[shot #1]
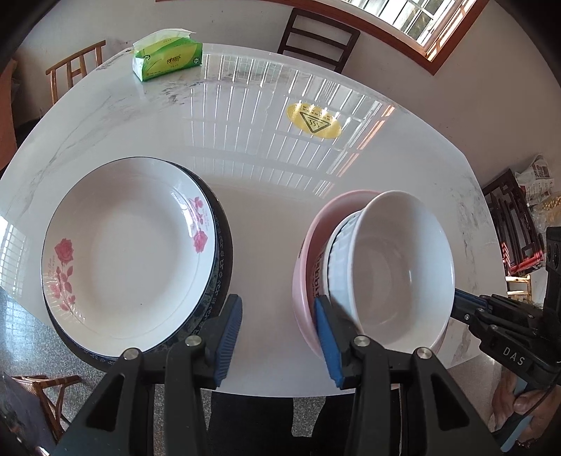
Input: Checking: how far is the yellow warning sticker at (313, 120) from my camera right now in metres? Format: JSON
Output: {"value_m": 0.312}
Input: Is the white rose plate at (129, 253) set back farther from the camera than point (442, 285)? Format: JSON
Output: {"value": true}
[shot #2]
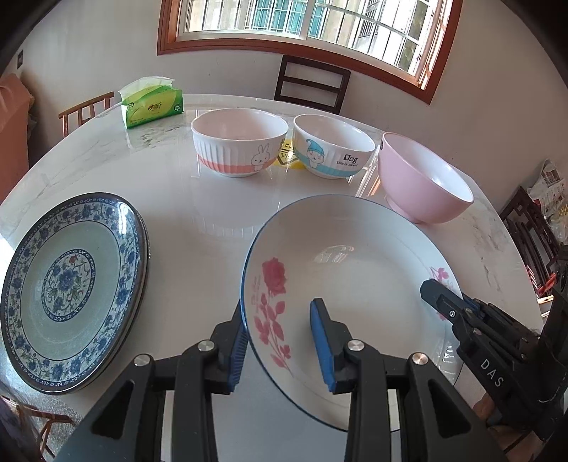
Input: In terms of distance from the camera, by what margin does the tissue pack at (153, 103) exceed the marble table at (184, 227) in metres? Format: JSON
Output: {"value_m": 0.124}
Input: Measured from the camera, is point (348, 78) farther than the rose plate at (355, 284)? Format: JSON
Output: {"value": true}
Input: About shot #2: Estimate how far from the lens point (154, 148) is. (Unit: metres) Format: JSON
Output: {"value_m": 0.278}
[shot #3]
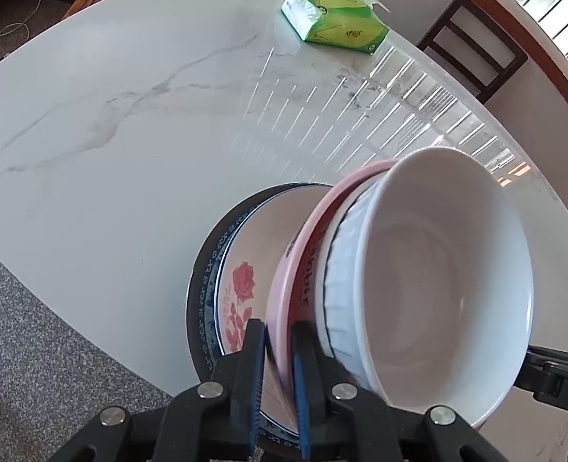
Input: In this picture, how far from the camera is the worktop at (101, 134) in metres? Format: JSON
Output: {"value_m": 0.224}
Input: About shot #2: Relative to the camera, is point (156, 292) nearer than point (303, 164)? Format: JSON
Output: {"value": true}
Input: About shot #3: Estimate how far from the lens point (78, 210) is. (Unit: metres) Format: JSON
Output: {"value_m": 0.195}
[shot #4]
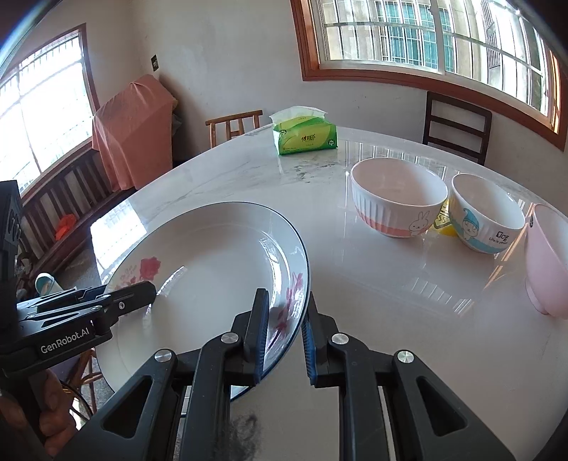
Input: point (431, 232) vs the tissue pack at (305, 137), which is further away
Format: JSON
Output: {"value": "tissue pack at (305, 137)"}
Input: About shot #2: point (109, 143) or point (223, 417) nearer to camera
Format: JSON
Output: {"value": "point (223, 417)"}
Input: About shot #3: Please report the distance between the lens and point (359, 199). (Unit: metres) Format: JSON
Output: {"value_m": 0.107}
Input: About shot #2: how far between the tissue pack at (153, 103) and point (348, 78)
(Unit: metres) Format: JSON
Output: {"value_m": 0.946}
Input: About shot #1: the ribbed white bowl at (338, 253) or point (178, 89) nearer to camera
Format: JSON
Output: {"value": "ribbed white bowl at (338, 253)"}
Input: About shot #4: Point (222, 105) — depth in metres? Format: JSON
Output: {"value_m": 1.472}
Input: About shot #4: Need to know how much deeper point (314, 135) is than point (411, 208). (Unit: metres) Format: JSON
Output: {"value_m": 0.250}
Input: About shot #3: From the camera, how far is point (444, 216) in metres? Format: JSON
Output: {"value_m": 0.145}
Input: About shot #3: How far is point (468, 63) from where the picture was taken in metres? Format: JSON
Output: {"value_m": 0.922}
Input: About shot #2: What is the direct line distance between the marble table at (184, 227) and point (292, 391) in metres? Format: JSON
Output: {"value_m": 0.167}
